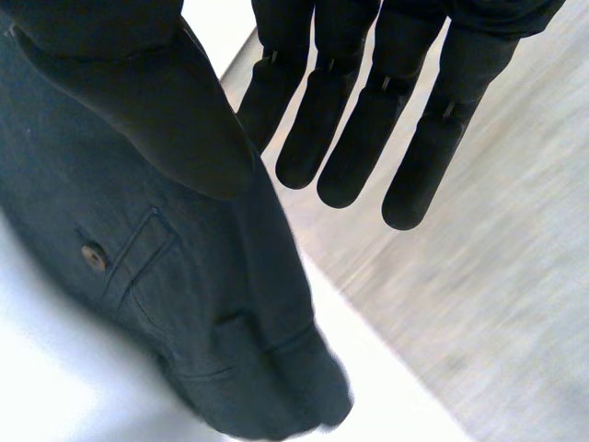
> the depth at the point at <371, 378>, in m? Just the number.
0.487
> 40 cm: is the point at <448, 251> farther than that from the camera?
yes
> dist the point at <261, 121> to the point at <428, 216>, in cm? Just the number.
52.1
